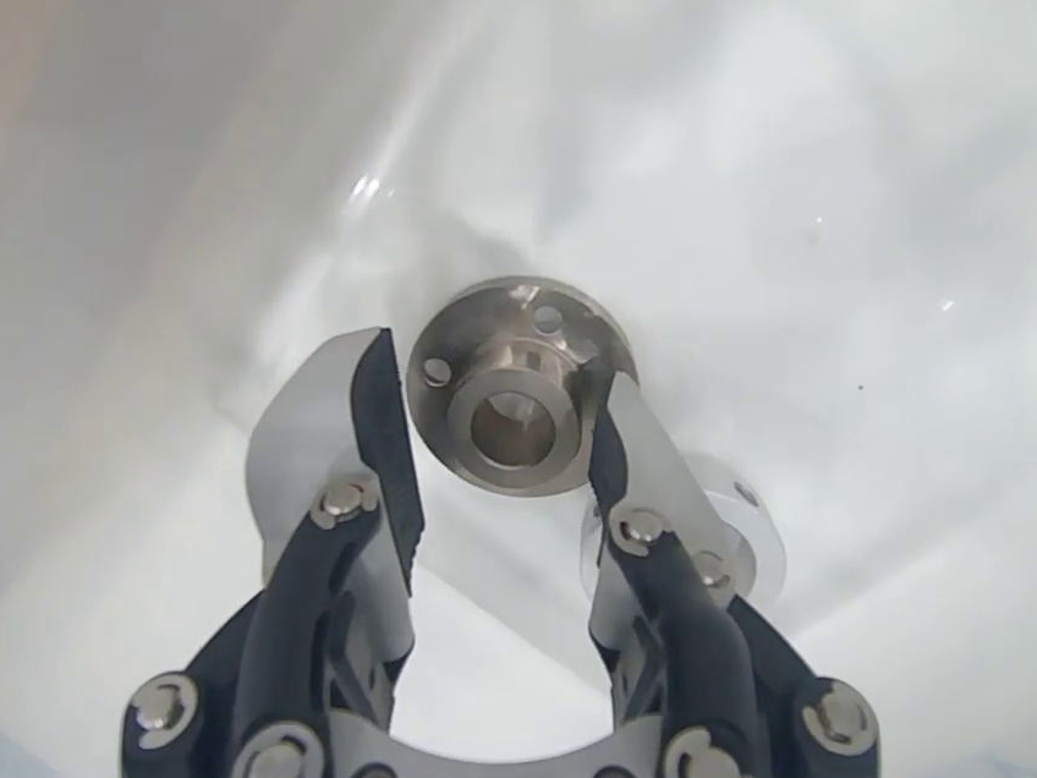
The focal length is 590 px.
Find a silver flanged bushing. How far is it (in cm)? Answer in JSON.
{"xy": [510, 371], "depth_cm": 12.9}
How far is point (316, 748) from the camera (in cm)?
6.3
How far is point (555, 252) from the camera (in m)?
0.136
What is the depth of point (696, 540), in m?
0.093
